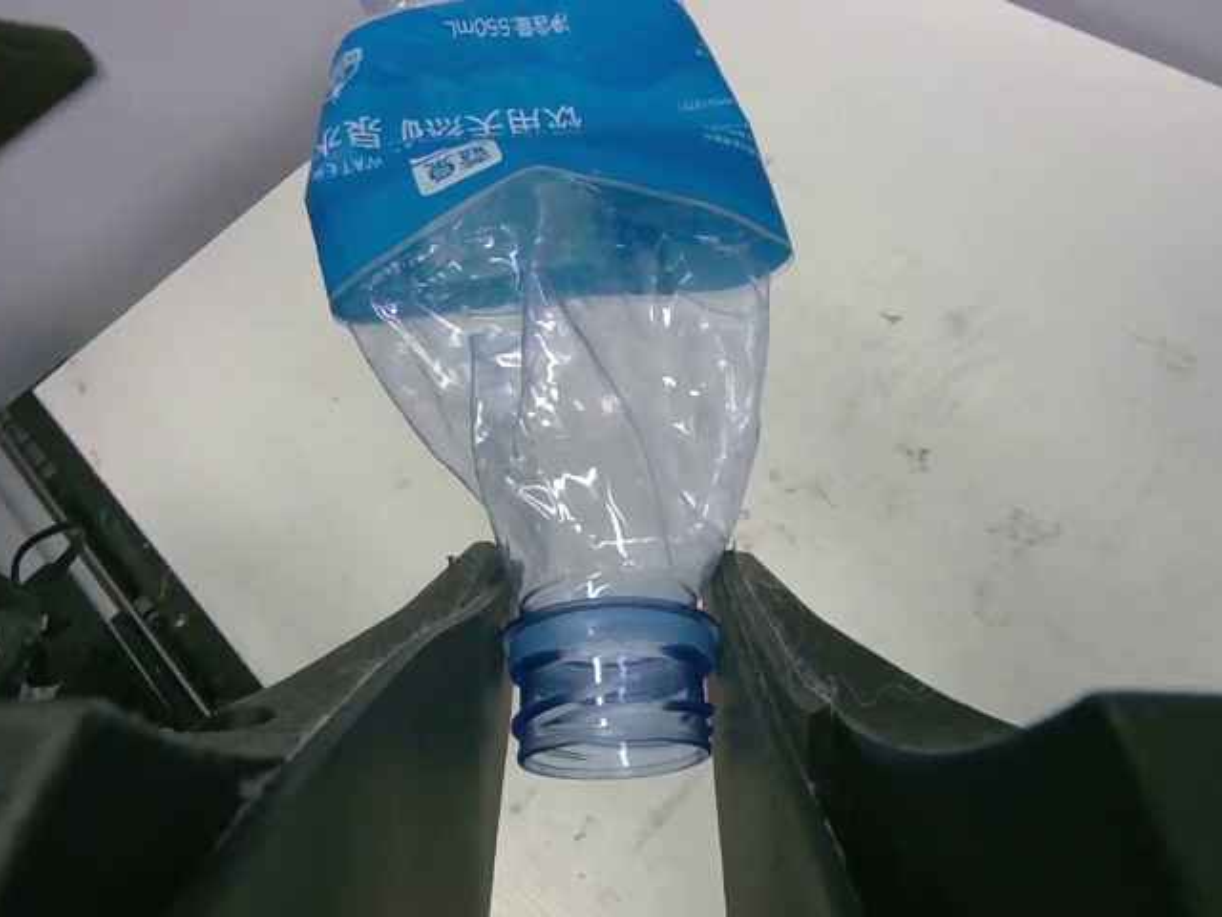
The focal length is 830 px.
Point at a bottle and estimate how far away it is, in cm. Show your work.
Pixel: (550, 234)
Edges: (419, 432), (765, 311)
Span in pixels = √((765 − 419)² + (432 − 311)²) = 367 px
True span ≈ 6.6 cm
Distance = focal length × true span / span in pixels = 830 × 6.6 / 367 = 14.9 cm
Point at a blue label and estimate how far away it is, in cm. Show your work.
Pixel: (487, 90)
Edges: (311, 170), (748, 130)
Span in pixels = √((748 − 311)² + (170 − 130)²) = 439 px
True span ≈ 8.4 cm
Distance = focal length × true span / span in pixels = 830 × 8.4 / 439 = 15.9 cm
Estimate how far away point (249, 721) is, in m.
0.071
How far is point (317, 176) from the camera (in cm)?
14.9
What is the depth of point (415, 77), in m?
0.156
